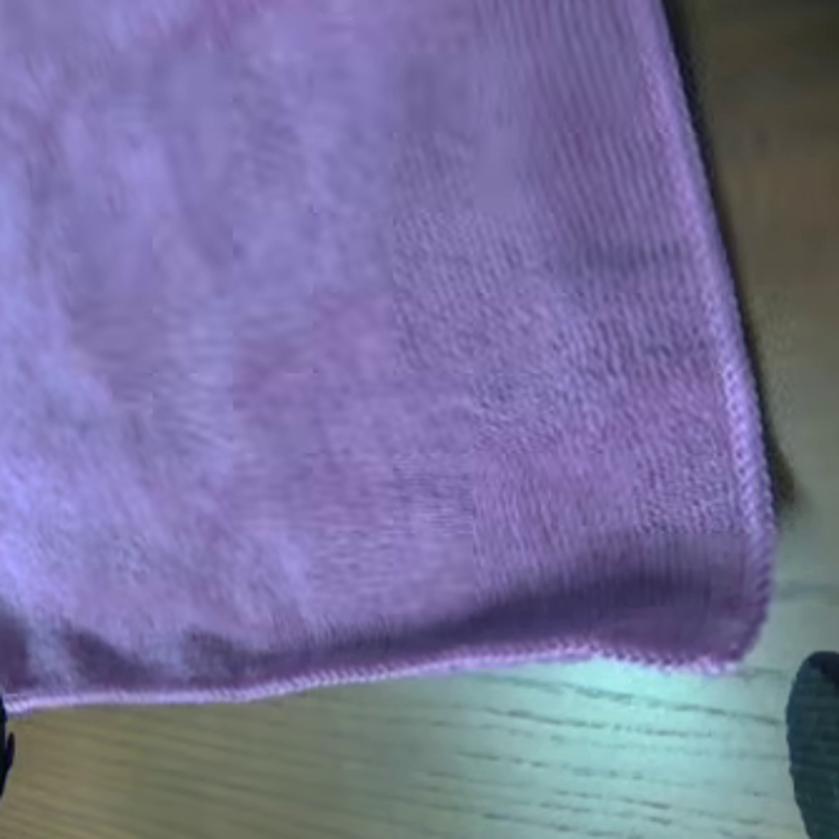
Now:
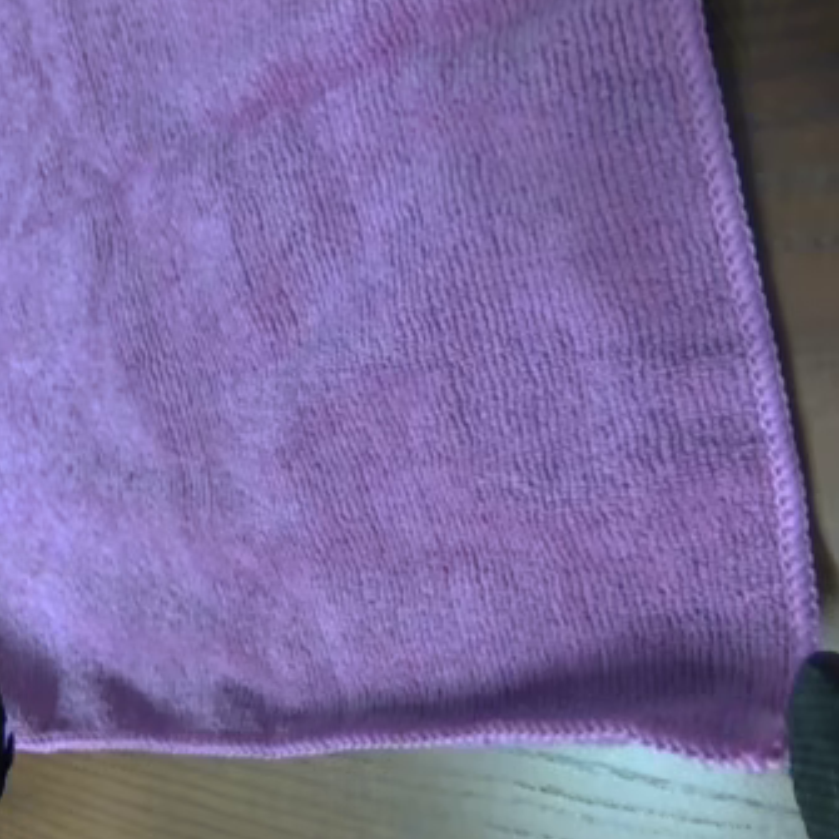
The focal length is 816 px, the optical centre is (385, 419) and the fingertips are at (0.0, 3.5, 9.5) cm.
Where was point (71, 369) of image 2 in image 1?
[16, 321]
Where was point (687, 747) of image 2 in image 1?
[646, 656]
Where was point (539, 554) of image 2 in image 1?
[496, 477]
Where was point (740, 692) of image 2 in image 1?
[697, 599]
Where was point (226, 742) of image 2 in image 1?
[196, 688]
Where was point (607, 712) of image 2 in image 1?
[568, 629]
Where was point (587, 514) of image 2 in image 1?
[542, 432]
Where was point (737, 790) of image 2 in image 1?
[699, 699]
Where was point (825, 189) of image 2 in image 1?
[765, 84]
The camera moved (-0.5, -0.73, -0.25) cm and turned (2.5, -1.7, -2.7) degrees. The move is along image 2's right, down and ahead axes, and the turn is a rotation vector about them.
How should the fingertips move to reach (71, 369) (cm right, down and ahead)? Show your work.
Same point in image 1: (16, 321)
Lens distortion: small
Corrected for the turn = (16, 321) rotated by (-2.5, 1.7, 2.7) degrees = (50, 342)
Shift in y = 342 - 369 = -27 px
Pixels from centre = 342 - 419 = -77 px
Depth = (focal length * move down - pixels from centre * move ahead) / shift = (816 * (-0.73) - (-77) * (-0.25)) / (-27) = (-595.68 - 19.25) / (-27) = -614.93 / (-27) = 22.8 cm
Right of the camera = (x - centre x) * depth / focal length = (71 - 385) * 22.8 / 816 = -8.8 cm
Down from the camera = (y - centre y) * depth / focal length = (369 - 419) * 22.8 / 816 = -1.4 cm
Offset = (right, down, depth) - fingertips = (-8.8, -1.4, 22.8) - (0.0, 3.5, 9.5) = (-8.8, -4.9, 13.3) cm
Between the fingers? no
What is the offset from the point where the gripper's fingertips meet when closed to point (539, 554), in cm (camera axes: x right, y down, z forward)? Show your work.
Same point in image 1: (496, 477)
Lens distortion: small
Corrected for the turn = (496, 477) rotated by (-2.5, 1.7, 2.7) degrees = (518, 519)
Shift in y = 519 - 554 = -35 px
Pixels from centre = 519 - 419 = 100 px
Depth = (focal length * move down - pixels from centre * move ahead) / shift = (816 * (-0.73) - 100 * (-0.25)) / (-35) = (-595.68 - (-25)) / (-35) = -570.68 / (-35) = 16.3 cm
Right of the camera = (x - centre x) * depth / focal length = (539 - 385) * 16.3 / 816 = 3.1 cm
Down from the camera = (y - centre y) * depth / focal length = (554 - 419) * 16.3 / 816 = 2.7 cm
Offset = (right, down, depth) - fingertips = (3.1, 2.7, 16.3) - (0.0, 3.5, 9.5) = (3.1, -0.8, 6.8) cm
Between the fingers? no
